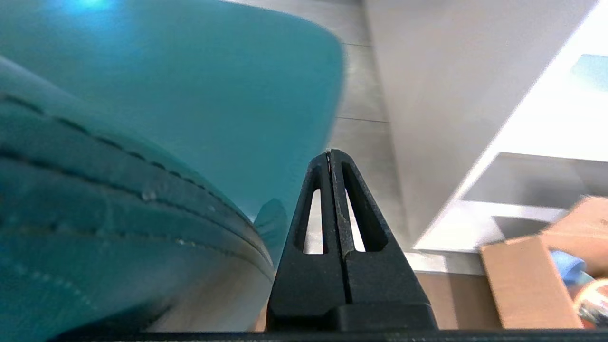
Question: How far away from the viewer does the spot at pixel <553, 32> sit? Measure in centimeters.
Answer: 38.1

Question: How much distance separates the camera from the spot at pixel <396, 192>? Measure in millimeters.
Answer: 951

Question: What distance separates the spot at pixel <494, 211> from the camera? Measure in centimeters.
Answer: 81.0

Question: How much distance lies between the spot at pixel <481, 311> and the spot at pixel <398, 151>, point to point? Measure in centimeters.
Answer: 50.4

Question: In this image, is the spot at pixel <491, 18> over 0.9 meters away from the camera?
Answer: No.

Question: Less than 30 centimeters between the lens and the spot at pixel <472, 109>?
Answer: No.

